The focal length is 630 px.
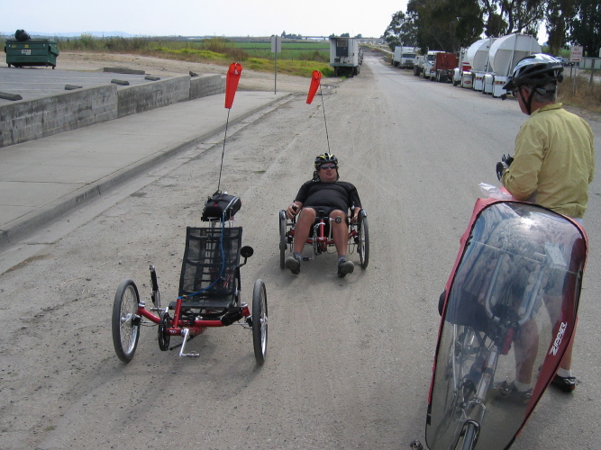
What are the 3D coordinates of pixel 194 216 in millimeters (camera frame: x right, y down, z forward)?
(-1345, -108, 8057)

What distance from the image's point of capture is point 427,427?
299 cm

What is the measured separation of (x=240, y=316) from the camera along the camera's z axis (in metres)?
4.45

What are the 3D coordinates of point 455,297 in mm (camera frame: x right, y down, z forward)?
(725, 339, 2958)

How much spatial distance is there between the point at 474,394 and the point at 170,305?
2474mm

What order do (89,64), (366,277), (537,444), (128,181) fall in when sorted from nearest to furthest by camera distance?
1. (537,444)
2. (366,277)
3. (128,181)
4. (89,64)

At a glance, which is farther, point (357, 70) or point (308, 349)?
point (357, 70)

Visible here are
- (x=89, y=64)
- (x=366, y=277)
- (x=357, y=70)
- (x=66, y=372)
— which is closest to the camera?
(x=66, y=372)

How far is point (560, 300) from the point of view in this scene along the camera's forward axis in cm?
282

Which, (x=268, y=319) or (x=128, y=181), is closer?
(x=268, y=319)

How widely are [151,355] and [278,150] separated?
893 cm

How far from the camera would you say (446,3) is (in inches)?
2642

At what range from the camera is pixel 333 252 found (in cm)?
663

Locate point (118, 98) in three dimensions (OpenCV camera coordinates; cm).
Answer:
(-487, -339, 1709)

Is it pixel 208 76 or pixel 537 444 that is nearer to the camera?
pixel 537 444

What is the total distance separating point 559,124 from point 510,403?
61.6 inches

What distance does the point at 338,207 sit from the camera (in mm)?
6264

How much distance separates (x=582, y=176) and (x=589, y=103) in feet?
79.1

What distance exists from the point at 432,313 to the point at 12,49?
3213cm

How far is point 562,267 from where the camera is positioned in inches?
112

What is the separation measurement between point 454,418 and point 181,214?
5.81 meters

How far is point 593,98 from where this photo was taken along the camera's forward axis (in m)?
25.5

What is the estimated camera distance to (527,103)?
3.64m
